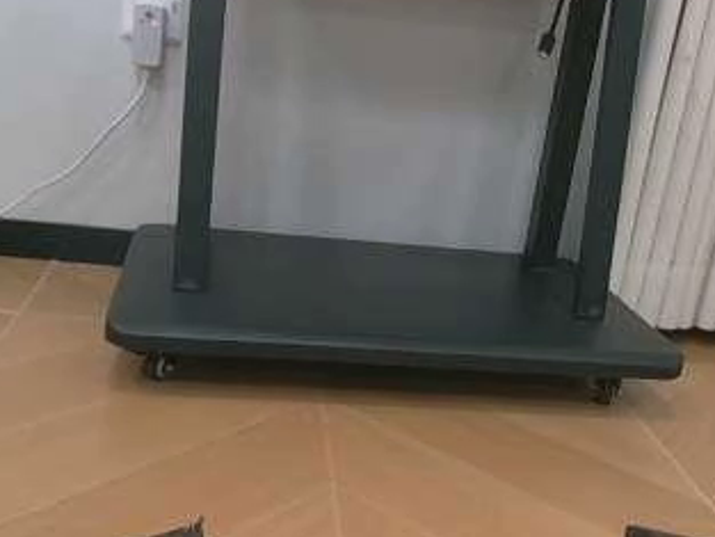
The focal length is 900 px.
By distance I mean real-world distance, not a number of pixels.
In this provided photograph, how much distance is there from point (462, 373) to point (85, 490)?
1.777 feet

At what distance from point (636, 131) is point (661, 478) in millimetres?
553

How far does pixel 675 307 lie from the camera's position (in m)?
1.376

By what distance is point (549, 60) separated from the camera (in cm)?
141.4

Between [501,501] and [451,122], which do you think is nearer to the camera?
[501,501]

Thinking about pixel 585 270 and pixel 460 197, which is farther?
pixel 460 197

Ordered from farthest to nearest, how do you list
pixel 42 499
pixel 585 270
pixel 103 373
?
pixel 585 270
pixel 103 373
pixel 42 499

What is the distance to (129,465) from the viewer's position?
866mm

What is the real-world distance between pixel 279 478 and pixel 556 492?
0.941 feet

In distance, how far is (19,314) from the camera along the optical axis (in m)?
1.204

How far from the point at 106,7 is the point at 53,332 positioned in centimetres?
49.3

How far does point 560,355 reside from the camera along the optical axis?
106.2 centimetres

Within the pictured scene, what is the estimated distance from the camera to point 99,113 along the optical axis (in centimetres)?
137.7

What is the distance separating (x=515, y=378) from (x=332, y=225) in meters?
0.424

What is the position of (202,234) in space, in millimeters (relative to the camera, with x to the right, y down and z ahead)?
(-189, -40, 1103)

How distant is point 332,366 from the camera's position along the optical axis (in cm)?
115.2

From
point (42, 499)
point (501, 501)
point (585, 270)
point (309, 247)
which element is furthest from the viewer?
point (309, 247)

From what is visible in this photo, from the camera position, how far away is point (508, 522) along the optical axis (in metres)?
0.848

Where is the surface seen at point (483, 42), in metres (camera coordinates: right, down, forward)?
(0.192, -0.344, 1.395)

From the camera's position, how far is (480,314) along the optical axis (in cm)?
116.3

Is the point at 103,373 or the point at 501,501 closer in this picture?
the point at 501,501

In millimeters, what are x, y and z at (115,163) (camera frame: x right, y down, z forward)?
(-373, -160, 1401)

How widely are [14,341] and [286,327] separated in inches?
13.98
